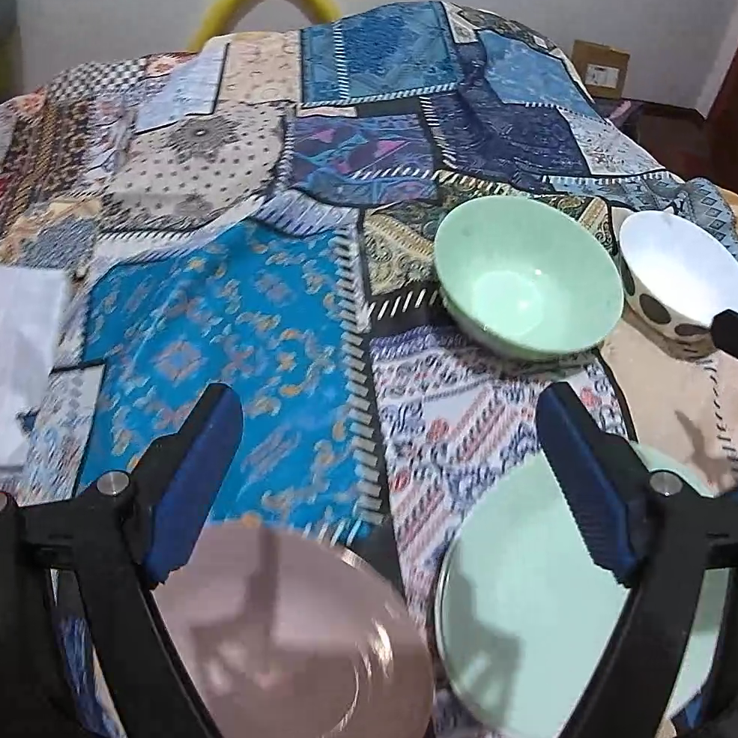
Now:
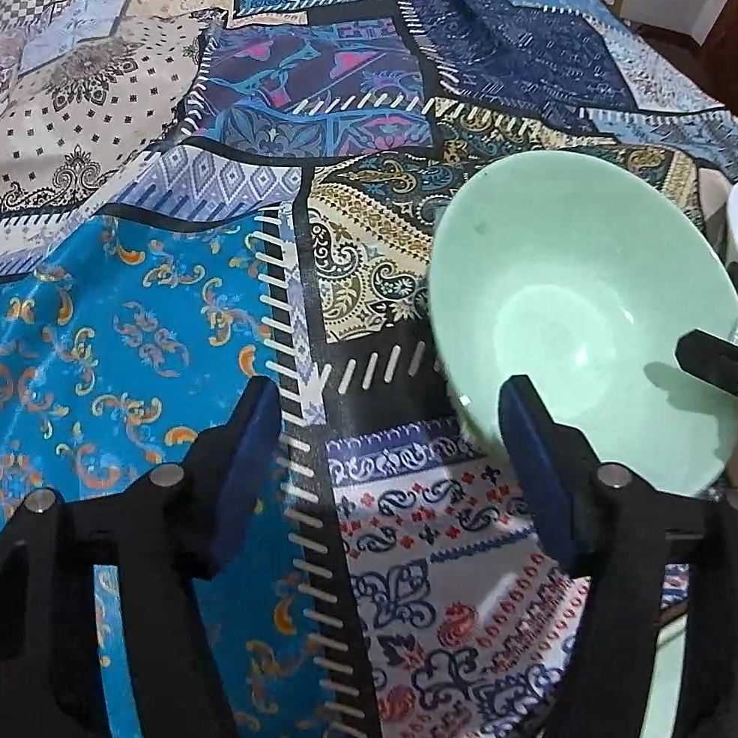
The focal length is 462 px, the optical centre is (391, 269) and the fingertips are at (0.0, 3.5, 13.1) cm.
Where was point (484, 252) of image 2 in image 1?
[466, 245]
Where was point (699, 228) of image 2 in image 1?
[608, 244]
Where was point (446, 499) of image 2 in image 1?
[433, 365]
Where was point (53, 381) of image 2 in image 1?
[212, 304]
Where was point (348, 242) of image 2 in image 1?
[385, 245]
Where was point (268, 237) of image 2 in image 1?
[341, 241]
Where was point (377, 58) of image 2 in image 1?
[405, 145]
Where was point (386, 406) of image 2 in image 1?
[404, 322]
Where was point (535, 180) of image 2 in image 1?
[495, 210]
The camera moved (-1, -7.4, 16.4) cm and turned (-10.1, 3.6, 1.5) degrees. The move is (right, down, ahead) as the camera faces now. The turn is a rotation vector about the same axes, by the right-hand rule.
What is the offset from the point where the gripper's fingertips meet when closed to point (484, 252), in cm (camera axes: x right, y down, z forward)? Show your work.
Match in image 1: (466, 245)
Lens distortion: small
Corrected for the turn = (466, 245) rotated by (10.1, -3.6, -1.5) degrees = (436, 161)
Shift in y = 161 − 252 = -91 px
Pixels from centre = 161 − 269 = -108 px
Depth = (focal length × move down − pixels from centre × move ahead) ÷ shift = (462 × (-7.4) − (-108) × 16.4) ÷ (-91) = (-3418.8 − (-1771.2)) ÷ (-91) = -1647.6 ÷ (-91) = 18.1 cm
Right of the camera = (x − centre x) × depth ÷ focal length = (484 − 391) × 18.1 ÷ 462 = 3.6 cm
Down from the camera = (y − centre y) × depth ÷ focal length = (252 − 269) × 18.1 ÷ 462 = -0.7 cm
From the fingertips = (right, down, depth) − fingertips = (3.6, -0.7, 18.1) − (0.0, 3.5, 13.1) = (3.6, -4.2, 5.0) cm
If I closed now, would that point be between the fingertips? no
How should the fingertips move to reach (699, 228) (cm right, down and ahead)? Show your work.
Match in image 1: (608, 244)
Lens distortion: too large to triangulate
Depth by eye ≈ 23.6 cm
Right of the camera ≈ 18.9 cm
Down from the camera ≈ -2.5 cm
From the fingertips = (right, down, depth) − fingertips = (18.9, -2.5, 23.6) − (0.0, 3.5, 13.1) = (18.9, -6.0, 10.5) cm
If I closed now, would that point be between the fingertips? no
